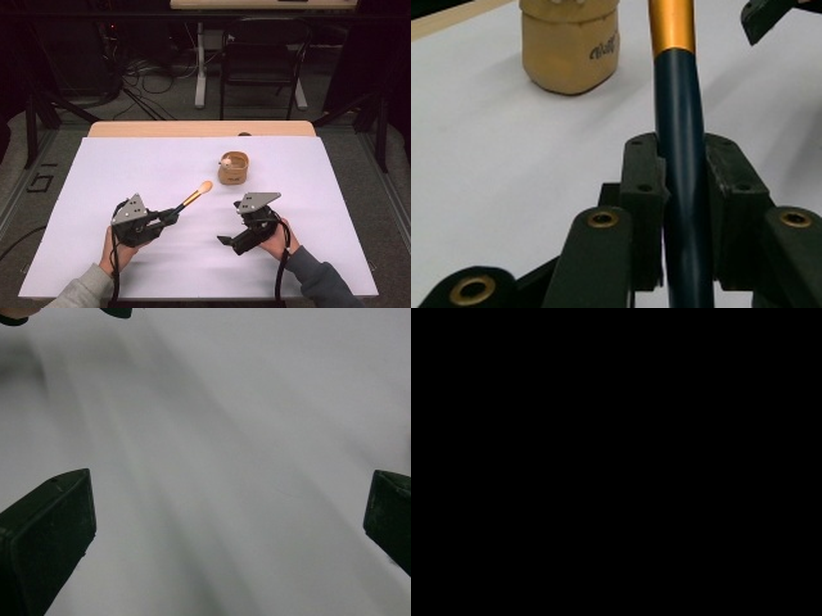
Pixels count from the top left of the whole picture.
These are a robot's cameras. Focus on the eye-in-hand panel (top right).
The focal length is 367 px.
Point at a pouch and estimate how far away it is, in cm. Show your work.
Position in the image: (570, 38)
Edges: (523, 34), (616, 28)
Size in the image = sqrt((616 - 523)**2 + (34 - 28)**2) = 93 px
Real size ~ 7.2 cm
Distance = focal length * real size / size in the image = 367 * 7.2 / 93 = 28.4 cm
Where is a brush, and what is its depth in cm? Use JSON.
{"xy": [679, 157], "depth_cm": 9.2}
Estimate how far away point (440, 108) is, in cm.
27.9
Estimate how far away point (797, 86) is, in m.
0.332
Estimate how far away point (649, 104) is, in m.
0.297
